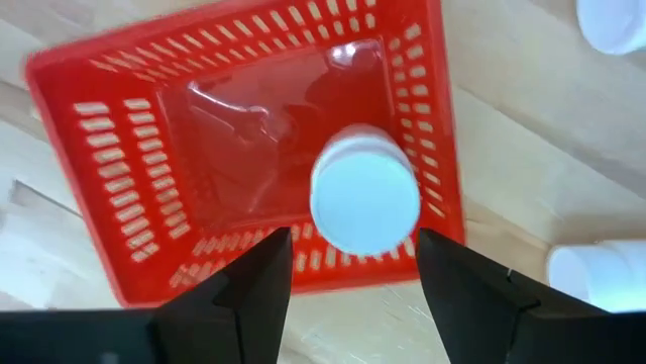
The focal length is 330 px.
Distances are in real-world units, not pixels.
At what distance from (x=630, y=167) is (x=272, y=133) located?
180 millimetres

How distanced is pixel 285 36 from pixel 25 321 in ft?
0.437

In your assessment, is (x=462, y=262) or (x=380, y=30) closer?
(x=462, y=262)

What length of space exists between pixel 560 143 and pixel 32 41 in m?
0.282

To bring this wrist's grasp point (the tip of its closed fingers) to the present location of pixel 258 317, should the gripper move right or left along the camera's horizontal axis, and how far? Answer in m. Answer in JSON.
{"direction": "left", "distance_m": 0.024}

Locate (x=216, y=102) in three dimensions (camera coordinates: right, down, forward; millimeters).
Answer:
(-58, -44, 172)

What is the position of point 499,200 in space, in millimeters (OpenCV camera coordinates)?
(91, 8, 171)

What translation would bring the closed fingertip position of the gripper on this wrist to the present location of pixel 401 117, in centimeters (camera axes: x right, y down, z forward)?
(2.6, -5.1, 4.5)

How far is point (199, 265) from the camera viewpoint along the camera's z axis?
16.3cm

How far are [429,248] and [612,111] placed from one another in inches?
5.25

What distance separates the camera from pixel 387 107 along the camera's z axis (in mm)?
163

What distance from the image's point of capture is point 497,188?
17.0 centimetres

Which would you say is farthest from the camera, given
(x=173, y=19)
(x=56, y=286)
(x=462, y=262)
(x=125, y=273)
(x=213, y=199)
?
(x=56, y=286)

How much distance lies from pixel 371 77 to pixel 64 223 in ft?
0.689

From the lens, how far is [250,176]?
7.15 inches

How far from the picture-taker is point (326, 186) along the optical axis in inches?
4.14

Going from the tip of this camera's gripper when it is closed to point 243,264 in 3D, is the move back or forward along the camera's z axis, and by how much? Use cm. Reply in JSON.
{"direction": "back", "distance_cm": 3.2}

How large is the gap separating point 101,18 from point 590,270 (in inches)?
10.72

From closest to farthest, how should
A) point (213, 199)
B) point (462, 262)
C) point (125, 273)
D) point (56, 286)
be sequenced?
point (462, 262), point (125, 273), point (213, 199), point (56, 286)

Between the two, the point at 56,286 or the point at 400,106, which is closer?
the point at 400,106

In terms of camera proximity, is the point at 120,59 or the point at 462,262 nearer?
the point at 462,262

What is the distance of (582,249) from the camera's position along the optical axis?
0.532ft

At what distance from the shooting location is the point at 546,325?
0.169 feet

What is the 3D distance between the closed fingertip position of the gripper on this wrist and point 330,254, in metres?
0.041

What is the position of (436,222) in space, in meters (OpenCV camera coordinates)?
(0.044, 0.015, 0.131)

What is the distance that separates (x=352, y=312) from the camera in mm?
200

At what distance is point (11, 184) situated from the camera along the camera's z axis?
203 millimetres
